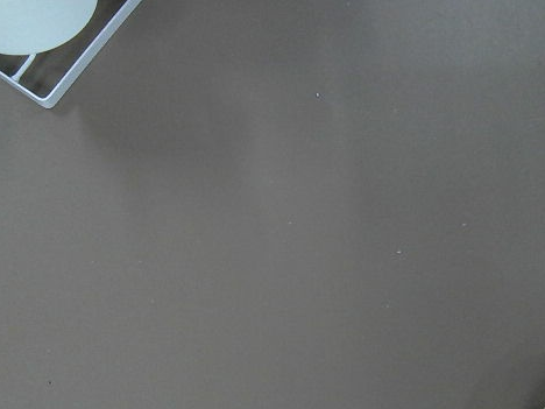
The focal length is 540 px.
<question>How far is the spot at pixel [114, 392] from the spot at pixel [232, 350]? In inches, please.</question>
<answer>3.1</answer>
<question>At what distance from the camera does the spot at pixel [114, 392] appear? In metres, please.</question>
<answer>0.339</answer>
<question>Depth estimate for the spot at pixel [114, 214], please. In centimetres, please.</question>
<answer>36.0</answer>
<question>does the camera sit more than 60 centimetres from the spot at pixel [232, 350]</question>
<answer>No</answer>
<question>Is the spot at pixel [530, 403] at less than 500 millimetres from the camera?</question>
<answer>Yes</answer>
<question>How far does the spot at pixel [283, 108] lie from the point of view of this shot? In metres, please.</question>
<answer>0.393</answer>
